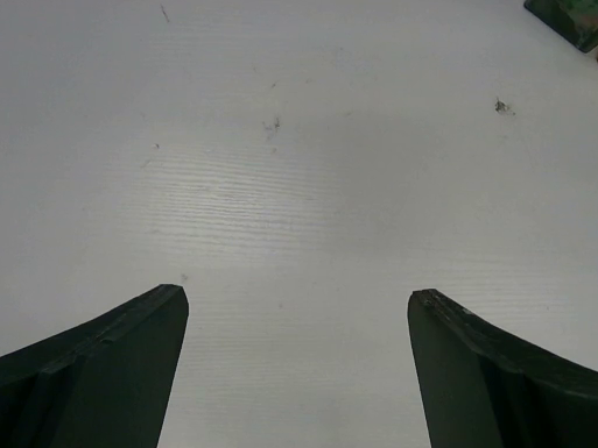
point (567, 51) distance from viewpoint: 40.1 cm
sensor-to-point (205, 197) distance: 35.7 cm
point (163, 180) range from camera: 35.8 cm
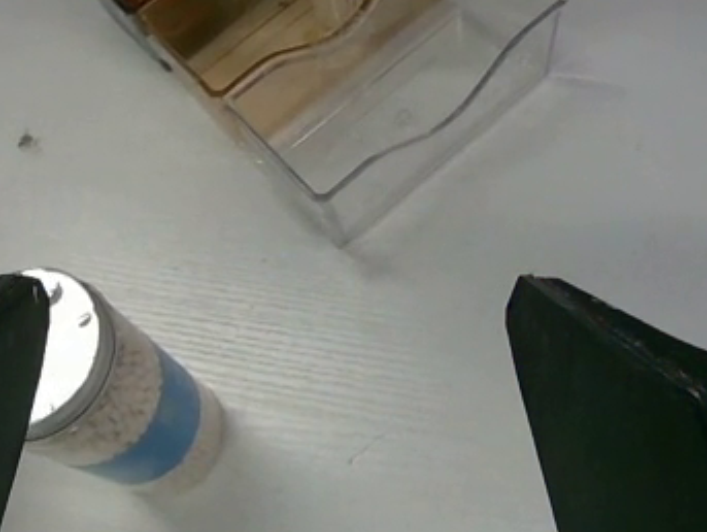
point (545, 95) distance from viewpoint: 44.2 cm
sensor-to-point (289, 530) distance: 37.6 cm
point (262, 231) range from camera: 43.3 cm
